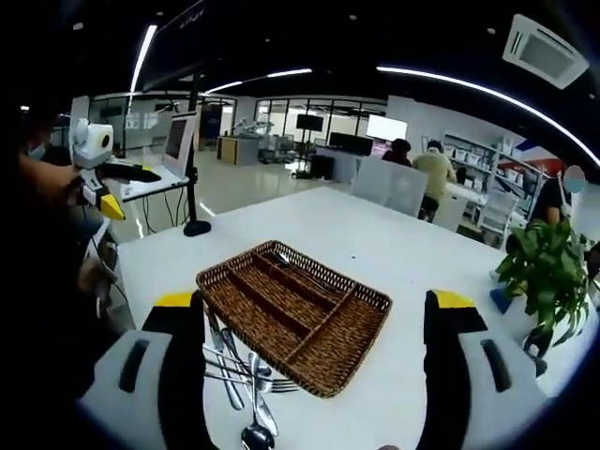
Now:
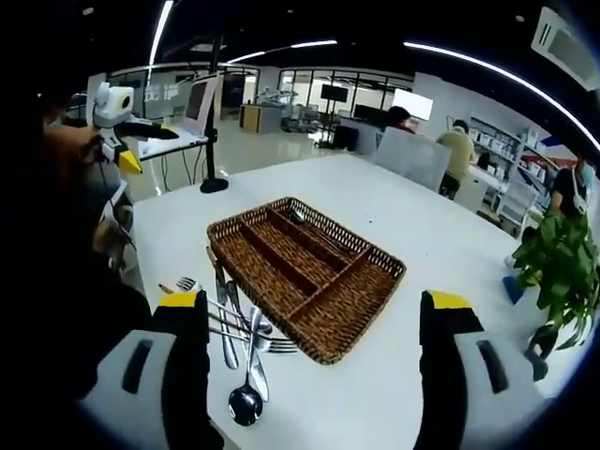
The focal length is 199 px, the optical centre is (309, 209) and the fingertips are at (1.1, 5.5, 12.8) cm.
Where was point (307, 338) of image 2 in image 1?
[306, 378]
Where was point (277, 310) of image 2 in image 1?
[274, 354]
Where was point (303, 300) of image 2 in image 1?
[297, 343]
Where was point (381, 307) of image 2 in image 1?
[371, 341]
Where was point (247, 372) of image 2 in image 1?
[253, 411]
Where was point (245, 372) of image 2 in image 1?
[251, 412]
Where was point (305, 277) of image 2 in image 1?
[296, 321]
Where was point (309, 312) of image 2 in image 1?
[304, 352]
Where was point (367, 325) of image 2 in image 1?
[361, 359]
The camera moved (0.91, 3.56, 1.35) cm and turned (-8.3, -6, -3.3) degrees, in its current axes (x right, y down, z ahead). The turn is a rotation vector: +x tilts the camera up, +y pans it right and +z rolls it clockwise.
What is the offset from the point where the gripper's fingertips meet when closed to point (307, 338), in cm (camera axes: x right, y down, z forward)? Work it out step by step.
Match in image 1: (306, 378)
Lens distortion: too large to triangulate
Depth by eye: about 22.2 cm
Right of the camera: about -0.4 cm
Down from the camera: about 17.1 cm
Offset = (right, down, depth) - fingertips = (-0.4, 17.1, 22.2) - (1.1, 5.5, 12.8) = (-1.5, 11.6, 9.4) cm
Between the fingers? no
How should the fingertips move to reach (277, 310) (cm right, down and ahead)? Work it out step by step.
Match in image 1: (274, 354)
Lens distortion: too large to triangulate
Depth by eye: about 25.3 cm
Right of the camera: about -4.6 cm
Down from the camera: about 14.4 cm
Offset = (right, down, depth) - fingertips = (-4.6, 14.4, 25.3) - (1.1, 5.5, 12.8) = (-5.7, 8.9, 12.5) cm
Between the fingers? no
